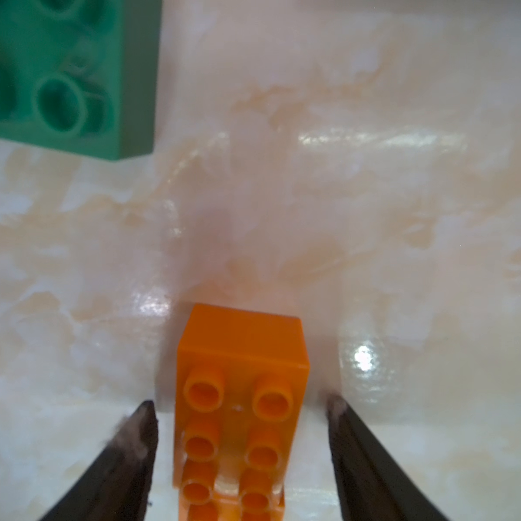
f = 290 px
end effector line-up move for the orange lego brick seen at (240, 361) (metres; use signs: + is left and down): (0.000, -0.038)
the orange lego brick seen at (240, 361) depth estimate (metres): 0.066
